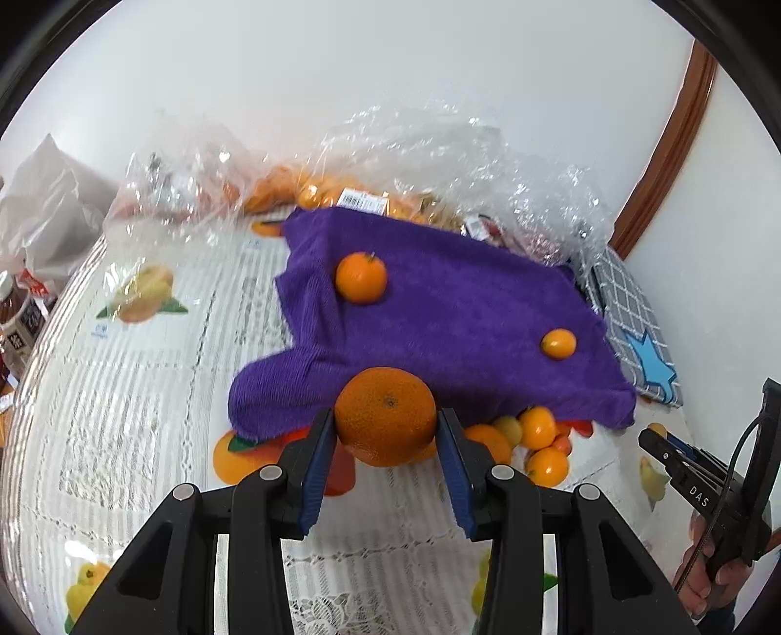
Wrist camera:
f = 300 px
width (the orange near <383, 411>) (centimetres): 4
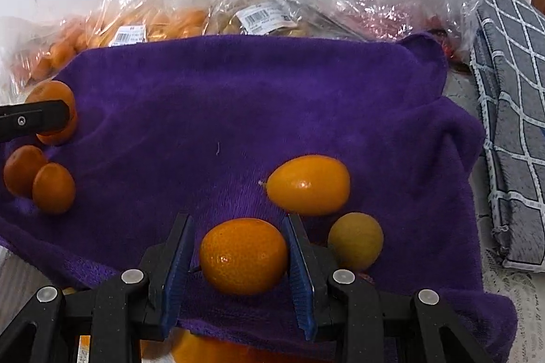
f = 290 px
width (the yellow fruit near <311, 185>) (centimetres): 3
